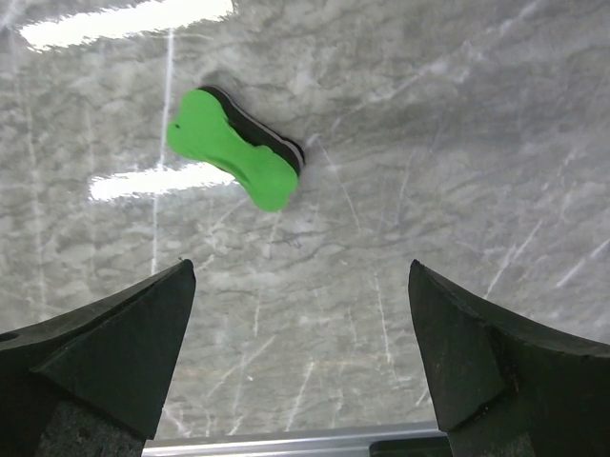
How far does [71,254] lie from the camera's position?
0.25m

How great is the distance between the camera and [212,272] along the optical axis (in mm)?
256

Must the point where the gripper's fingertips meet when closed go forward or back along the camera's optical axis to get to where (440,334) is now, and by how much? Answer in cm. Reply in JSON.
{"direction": "back", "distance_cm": 3.9}

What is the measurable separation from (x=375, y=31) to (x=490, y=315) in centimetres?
15.3

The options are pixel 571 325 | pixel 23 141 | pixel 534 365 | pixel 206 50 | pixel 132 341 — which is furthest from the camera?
pixel 571 325

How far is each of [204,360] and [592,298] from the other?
29.2cm

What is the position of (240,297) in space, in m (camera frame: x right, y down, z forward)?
(-0.051, 0.050, 0.266)

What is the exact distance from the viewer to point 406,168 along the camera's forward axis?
0.719 feet

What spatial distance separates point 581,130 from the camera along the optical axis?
8.16 inches

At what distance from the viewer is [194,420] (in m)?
0.33

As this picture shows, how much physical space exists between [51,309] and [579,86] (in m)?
0.37

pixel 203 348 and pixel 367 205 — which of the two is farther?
pixel 203 348

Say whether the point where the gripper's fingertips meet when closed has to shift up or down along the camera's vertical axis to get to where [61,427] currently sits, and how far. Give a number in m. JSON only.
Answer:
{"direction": "down", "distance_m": 0.022}

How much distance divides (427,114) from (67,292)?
0.27 meters

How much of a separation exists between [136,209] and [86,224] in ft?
0.12

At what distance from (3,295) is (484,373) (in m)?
0.32

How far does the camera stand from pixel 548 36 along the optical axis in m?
0.18

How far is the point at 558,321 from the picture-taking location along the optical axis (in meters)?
0.27

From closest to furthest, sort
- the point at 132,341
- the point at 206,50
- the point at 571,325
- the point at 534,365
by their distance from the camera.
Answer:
the point at 534,365, the point at 132,341, the point at 206,50, the point at 571,325

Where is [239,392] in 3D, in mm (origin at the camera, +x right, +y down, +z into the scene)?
(-61, 140, 314)

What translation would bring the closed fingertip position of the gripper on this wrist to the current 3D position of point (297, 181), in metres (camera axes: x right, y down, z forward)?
(-0.003, -0.043, 0.054)

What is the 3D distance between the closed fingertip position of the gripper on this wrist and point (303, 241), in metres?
0.10

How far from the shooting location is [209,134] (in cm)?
19.1

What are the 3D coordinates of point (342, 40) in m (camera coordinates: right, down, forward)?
(0.015, -0.094, 0.188)

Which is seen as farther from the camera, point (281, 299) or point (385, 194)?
point (281, 299)

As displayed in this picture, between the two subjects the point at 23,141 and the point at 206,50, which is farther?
the point at 23,141

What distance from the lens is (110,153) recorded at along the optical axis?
0.22m
